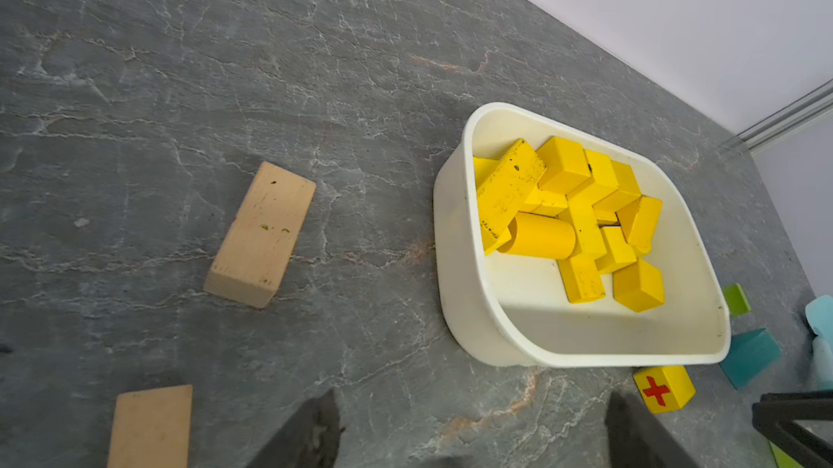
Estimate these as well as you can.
<question>The yellow block @ (638, 280) width? Use metres.</question>
<answer>0.042 m</answer>
<question>Find the depth of the white tub @ (517, 334). Use metres.</question>
<answer>0.210 m</answer>
<question>please estimate depth for the yellow block @ (638, 280)
Use metres.</question>
<answer>0.350 m</answer>
